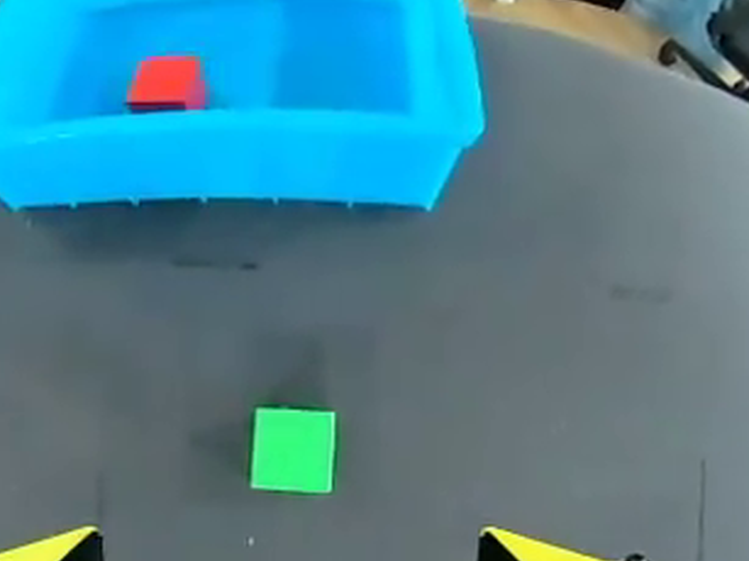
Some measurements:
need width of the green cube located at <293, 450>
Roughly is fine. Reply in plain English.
Measured across, the green cube located at <293, 450> comes to 3 centimetres.
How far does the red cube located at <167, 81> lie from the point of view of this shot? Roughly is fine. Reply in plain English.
By my estimate, the red cube located at <167, 81> is 21 centimetres from the camera.
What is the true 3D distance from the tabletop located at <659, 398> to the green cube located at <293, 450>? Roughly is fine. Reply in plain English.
As the crow flies, the tabletop to the green cube located at <293, 450> is 18 centimetres.
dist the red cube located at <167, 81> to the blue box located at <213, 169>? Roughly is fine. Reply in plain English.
The vector from the red cube located at <167, 81> to the blue box has a length of 6 centimetres.
